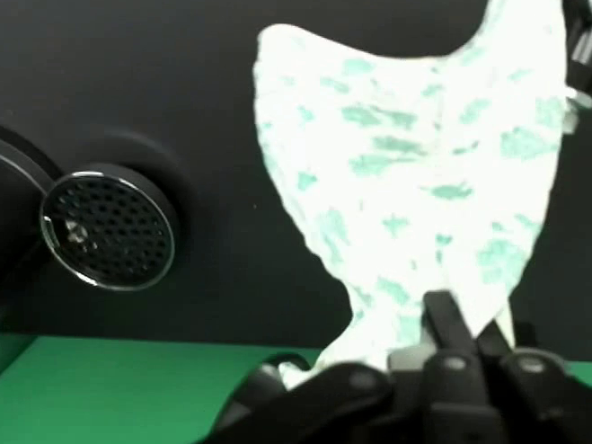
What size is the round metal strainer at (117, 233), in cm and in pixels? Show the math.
Physical size ≈ 8.9 cm
Edge pixels: (61, 177), (161, 277)
Size in the image = √((161 - 61)² + (277 - 177)²) = 141 px
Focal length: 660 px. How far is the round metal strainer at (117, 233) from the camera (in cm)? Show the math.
Distance = focal length · physical size / size in the image = 660 · 8.9 / 141 = 41.7 cm
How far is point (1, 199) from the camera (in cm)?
42.0
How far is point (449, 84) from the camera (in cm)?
18.1
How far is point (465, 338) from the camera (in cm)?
14.0
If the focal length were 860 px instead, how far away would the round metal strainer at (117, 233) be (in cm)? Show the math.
Distance = focal length · physical size / size in the image = 860 · 8.9 / 141 = 54.3 cm
